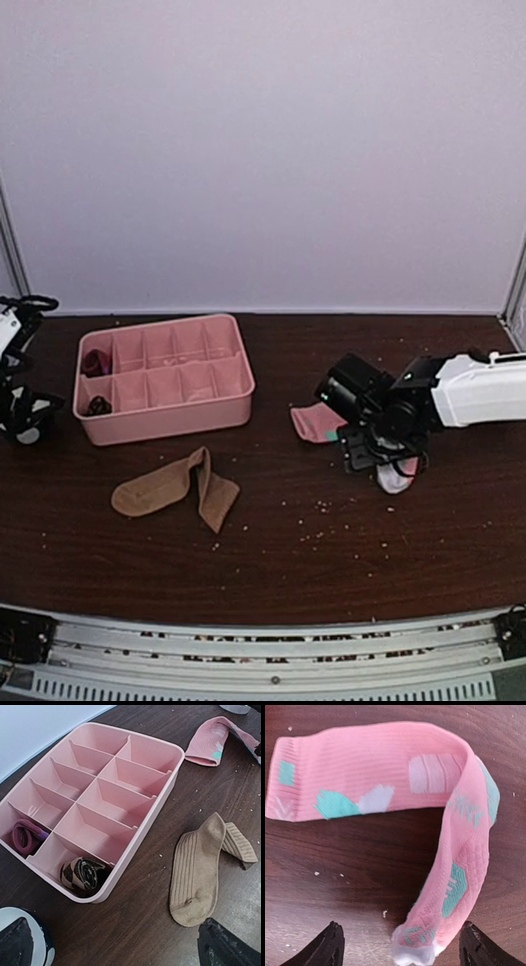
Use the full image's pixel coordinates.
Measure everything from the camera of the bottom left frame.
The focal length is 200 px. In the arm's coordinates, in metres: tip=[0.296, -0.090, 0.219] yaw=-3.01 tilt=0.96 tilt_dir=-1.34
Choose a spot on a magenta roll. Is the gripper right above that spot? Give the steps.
Magenta roll: pixel (25, 836)
Spot straight below the gripper: (134, 934)
Error right in the picture ≈ -0.148 m
Error up in the picture ≈ 0.126 m
Picture right, in the arm's axes = (cos(yaw), sin(yaw)) = (cos(-3.01), sin(-3.01)) = (-0.991, -0.131)
Picture up, in the arm's axes = (-sin(yaw), cos(yaw)) = (0.131, -0.991)
Move = error right × picture right + error up × picture up = -0.148 × (-0.991, -0.131) + 0.126 × (0.131, -0.991) = (0.163, -0.105) m
New position = tip + move = (0.296, -0.090) + (0.163, -0.105) = (0.459, -0.195) m
Distance to move = √(0.163² + (-0.105)²) = 0.194 m
Lined up (within 0.02 m)? 0.194 ≥ 0.02, so no
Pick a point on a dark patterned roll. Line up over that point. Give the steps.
Dark patterned roll: pixel (83, 874)
Spot straight below the gripper: (134, 934)
Error right in the picture ≈ -0.058 m
Error up in the picture ≈ 0.074 m
Picture right, in the arm's axes = (cos(yaw), sin(yaw)) = (cos(-3.01), sin(-3.01)) = (-0.991, -0.131)
Picture up, in the arm's axes = (-sin(yaw), cos(yaw)) = (0.131, -0.991)
Move = error right × picture right + error up × picture up = -0.058 × (-0.991, -0.131) + 0.074 × (0.131, -0.991) = (0.067, -0.066) m
New position = tip + move = (0.296, -0.090) + (0.067, -0.066) = (0.363, -0.156) m
Distance to move = √(0.067² + (-0.066)²) = 0.094 m
Lined up already (within 0.02 m)? 0.094 ≥ 0.02, so no
